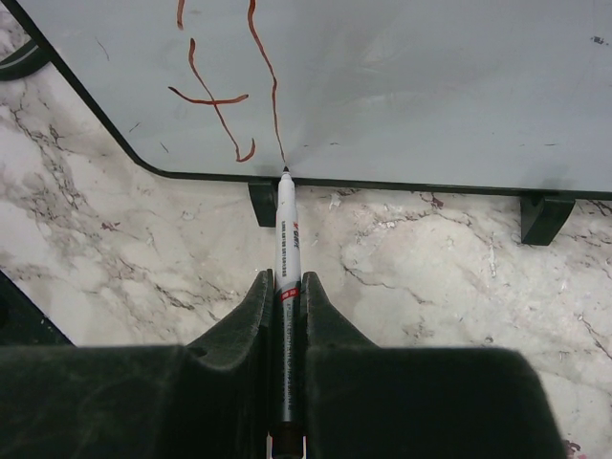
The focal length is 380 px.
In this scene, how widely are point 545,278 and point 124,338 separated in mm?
248

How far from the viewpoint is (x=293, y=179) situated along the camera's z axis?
204 millimetres

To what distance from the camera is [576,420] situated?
181 millimetres

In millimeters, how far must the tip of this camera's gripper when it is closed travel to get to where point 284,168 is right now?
71

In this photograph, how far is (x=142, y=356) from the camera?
0.112 feet

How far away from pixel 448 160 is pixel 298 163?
72 millimetres

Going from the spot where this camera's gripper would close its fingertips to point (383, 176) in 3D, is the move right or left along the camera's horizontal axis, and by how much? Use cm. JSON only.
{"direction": "right", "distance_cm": 4.3}

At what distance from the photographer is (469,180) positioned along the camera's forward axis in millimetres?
179

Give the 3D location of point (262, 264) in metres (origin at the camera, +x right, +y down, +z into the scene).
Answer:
(-0.028, 0.019, 0.225)

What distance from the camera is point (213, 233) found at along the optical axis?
0.767 feet

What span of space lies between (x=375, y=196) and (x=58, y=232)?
0.714ft

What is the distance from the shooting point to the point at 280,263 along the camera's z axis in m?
0.144

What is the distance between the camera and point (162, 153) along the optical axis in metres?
0.205

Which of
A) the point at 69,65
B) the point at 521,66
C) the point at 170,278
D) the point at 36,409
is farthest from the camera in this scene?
the point at 170,278

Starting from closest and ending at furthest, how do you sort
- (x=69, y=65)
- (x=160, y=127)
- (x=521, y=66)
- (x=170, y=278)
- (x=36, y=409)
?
(x=36, y=409)
(x=521, y=66)
(x=69, y=65)
(x=160, y=127)
(x=170, y=278)

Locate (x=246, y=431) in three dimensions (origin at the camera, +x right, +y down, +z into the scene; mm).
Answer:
(-11, 34, 64)

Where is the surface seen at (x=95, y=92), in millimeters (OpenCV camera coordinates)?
(-99, -65, 172)

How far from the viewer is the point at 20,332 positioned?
254 millimetres

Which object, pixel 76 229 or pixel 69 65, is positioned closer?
pixel 69 65

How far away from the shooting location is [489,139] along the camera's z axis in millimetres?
153

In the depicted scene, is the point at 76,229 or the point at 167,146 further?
the point at 76,229

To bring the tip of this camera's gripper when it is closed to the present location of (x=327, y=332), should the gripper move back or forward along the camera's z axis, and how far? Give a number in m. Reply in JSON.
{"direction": "back", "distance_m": 0.063}

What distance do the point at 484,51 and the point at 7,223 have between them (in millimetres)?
318

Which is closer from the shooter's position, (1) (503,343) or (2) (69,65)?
(2) (69,65)

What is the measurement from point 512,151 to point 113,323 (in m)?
0.247

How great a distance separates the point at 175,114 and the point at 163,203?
3.31 inches

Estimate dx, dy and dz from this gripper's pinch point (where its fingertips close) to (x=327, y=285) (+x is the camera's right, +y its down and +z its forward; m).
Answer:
(0.016, 0.011, 0.066)
